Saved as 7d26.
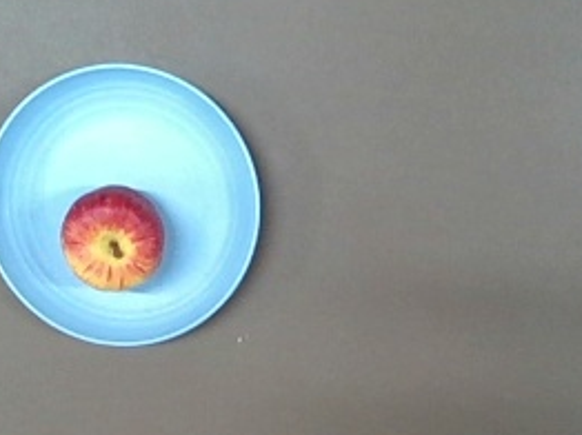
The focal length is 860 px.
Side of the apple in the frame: left.
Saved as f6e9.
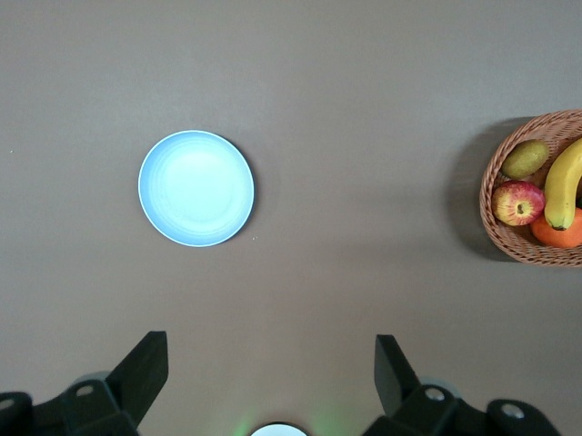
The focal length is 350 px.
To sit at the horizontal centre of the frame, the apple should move left.
